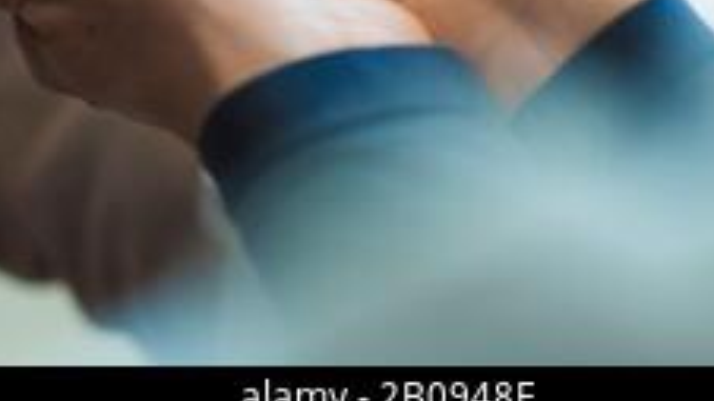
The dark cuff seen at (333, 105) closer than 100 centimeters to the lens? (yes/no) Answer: Yes.
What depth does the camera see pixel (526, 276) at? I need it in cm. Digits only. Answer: 77.0
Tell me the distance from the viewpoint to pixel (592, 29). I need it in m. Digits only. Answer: 0.856
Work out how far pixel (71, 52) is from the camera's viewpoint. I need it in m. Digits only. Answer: 0.860
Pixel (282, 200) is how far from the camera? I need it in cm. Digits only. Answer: 77.6
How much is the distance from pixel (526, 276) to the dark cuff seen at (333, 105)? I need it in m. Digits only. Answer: 0.073
